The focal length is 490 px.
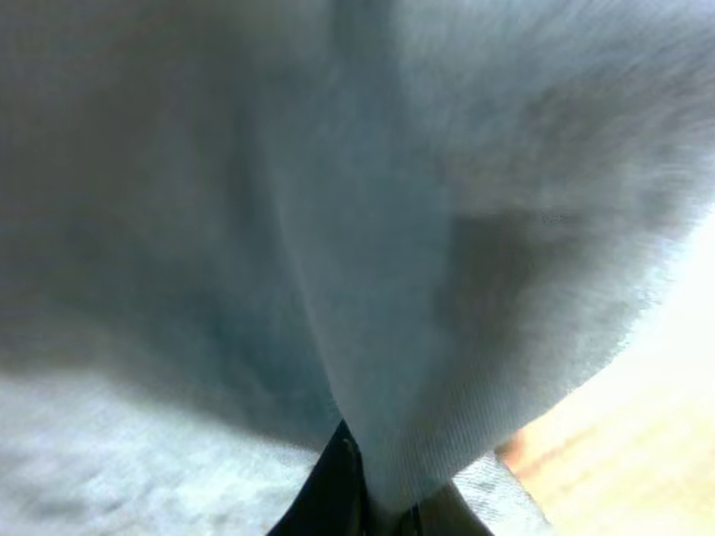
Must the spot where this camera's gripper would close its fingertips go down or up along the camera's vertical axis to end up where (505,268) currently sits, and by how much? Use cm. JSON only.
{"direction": "up", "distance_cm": 3.4}

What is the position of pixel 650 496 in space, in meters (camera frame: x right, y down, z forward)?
(0.093, 0.073, 0.148)

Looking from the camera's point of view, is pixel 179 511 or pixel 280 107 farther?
pixel 179 511

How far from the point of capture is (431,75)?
0.297ft

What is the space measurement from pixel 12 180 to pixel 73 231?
0.014 metres

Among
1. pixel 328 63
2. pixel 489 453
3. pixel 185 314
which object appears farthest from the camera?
pixel 489 453

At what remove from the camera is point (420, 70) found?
9.0 cm

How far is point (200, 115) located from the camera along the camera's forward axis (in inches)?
3.66

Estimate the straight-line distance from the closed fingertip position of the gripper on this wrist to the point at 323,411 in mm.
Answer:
31

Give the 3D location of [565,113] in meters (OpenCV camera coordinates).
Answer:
(0.041, -0.031, 0.094)

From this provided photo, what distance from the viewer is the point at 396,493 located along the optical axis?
6.7 centimetres

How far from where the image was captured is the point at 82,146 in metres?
0.095

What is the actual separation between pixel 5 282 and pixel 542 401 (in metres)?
0.133

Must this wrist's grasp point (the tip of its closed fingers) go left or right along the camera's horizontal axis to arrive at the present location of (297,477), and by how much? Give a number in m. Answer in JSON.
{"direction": "left", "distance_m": 0.020}

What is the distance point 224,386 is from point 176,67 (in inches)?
2.91

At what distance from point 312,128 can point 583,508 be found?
0.146 metres

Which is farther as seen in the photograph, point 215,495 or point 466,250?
point 215,495

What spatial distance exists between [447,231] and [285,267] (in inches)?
1.46

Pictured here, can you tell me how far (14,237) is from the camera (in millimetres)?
103

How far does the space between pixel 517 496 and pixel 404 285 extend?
8.6cm

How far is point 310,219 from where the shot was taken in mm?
105

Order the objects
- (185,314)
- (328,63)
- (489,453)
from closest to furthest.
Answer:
(328,63), (185,314), (489,453)

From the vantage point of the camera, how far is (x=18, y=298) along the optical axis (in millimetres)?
110

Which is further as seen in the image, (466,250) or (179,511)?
(179,511)

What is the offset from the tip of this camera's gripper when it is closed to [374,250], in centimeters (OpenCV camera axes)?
(0.1, -3.8, 1.4)

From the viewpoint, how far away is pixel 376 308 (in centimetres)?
11.4

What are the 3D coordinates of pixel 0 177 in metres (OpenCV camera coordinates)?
(-0.070, -0.018, 0.097)
